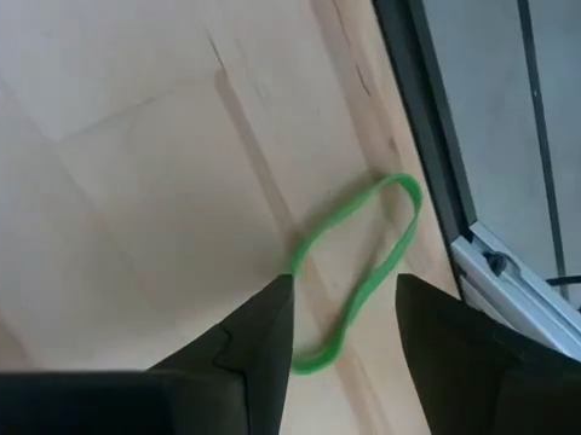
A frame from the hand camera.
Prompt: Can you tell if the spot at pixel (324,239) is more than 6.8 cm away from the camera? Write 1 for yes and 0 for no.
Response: 1

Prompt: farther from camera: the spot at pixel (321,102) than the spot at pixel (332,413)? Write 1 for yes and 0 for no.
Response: 0

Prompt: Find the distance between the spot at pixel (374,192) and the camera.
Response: 13.7 cm.

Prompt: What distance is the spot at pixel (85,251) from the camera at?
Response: 9.5 cm.

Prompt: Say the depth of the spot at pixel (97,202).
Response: 9.4 cm.

